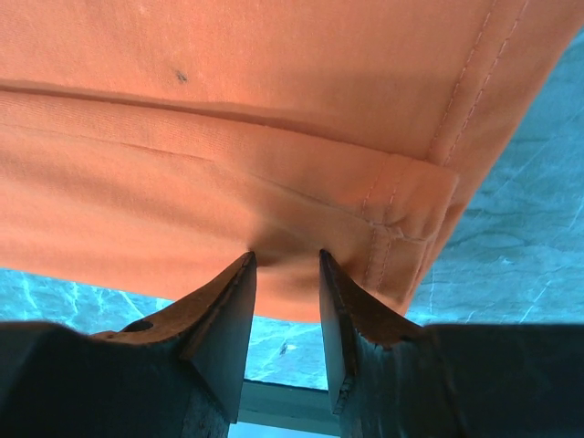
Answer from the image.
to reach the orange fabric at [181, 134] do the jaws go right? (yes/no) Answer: No.
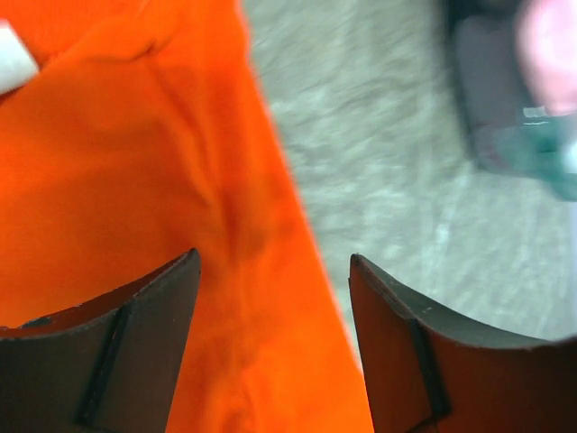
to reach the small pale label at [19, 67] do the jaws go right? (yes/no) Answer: No.
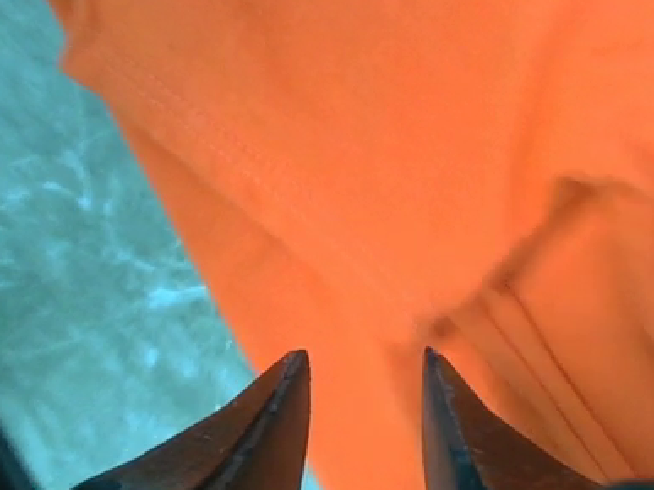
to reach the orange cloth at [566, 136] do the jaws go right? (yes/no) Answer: Yes.
